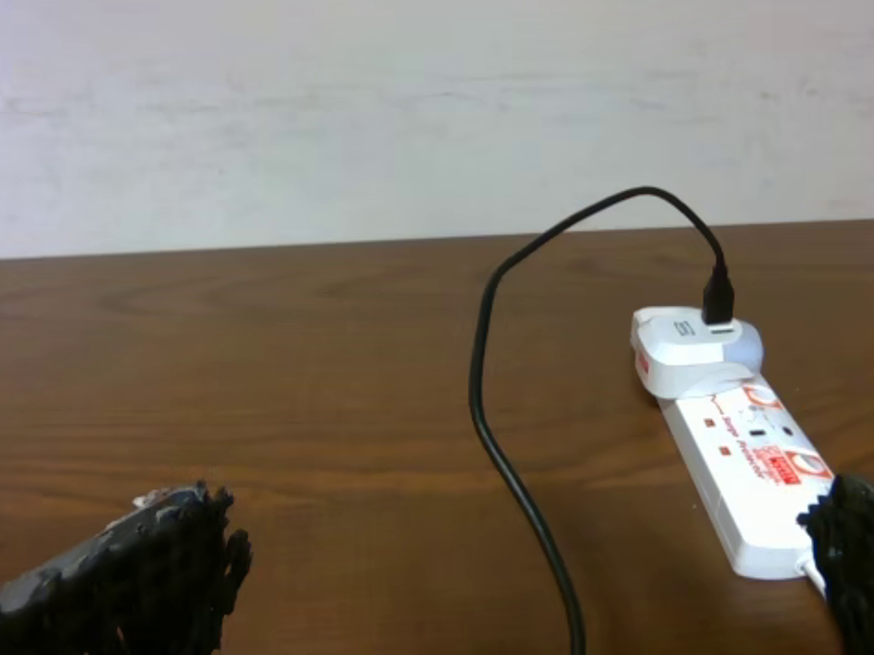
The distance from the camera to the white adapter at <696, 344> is 0.34 metres.
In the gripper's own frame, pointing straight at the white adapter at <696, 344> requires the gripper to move down.
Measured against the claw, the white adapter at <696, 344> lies right.
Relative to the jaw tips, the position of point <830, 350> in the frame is higher.
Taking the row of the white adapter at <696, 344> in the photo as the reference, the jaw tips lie below it.
